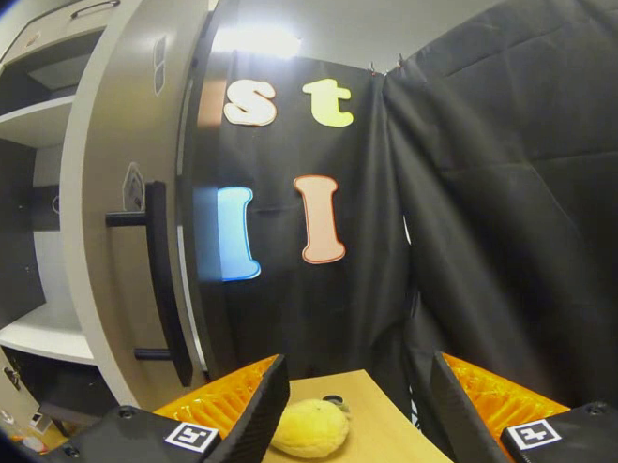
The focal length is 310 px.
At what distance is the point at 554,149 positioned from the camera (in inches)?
18.42

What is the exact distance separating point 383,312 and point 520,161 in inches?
29.26

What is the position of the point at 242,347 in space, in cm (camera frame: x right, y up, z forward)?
(-22.3, -41.2, 86.9)

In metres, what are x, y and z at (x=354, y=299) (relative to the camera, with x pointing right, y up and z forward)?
(0.160, -0.276, 1.029)

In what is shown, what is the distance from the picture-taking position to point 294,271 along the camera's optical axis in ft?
3.063

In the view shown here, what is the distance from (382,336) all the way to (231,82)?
3.933 ft

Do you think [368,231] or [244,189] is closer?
[244,189]

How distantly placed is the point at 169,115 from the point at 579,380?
94.8 centimetres

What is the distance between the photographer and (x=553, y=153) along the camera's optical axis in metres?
0.472

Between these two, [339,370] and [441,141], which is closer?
[441,141]

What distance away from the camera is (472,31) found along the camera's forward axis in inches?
24.26

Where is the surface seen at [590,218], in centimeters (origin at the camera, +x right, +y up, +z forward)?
(56.4, 3.1, 40.4)

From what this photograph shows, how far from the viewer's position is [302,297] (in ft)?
3.094

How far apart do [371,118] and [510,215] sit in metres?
0.765

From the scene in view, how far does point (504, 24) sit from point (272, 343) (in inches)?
51.60

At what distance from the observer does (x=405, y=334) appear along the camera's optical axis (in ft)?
3.382

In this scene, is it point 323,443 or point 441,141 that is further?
point 441,141

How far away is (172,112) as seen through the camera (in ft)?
0.960

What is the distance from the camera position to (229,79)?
0.937 m

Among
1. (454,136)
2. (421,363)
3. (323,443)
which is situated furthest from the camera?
(421,363)

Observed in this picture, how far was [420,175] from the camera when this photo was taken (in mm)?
971

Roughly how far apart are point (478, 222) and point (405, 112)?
1.931 feet

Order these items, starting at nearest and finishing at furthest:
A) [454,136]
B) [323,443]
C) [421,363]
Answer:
[323,443], [454,136], [421,363]
